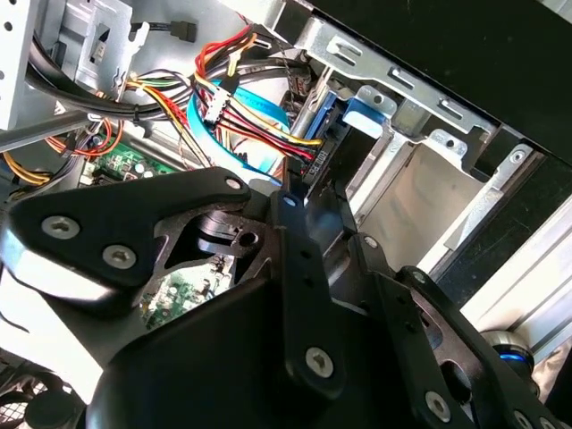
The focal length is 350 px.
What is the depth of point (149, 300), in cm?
37.1
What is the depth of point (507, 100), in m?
0.123
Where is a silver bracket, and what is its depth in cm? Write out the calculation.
Location: (326, 44)
Endpoints: (303, 30), (472, 128)
Size in pixels = sqrt((472 - 303)^2 + (128 - 30)^2) = 195 px
Physical size ≈ 7.3 cm
Distance = focal length * physical size / size in pixels = 350 * 7.3 / 195 = 13.1 cm
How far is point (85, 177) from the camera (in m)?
0.296
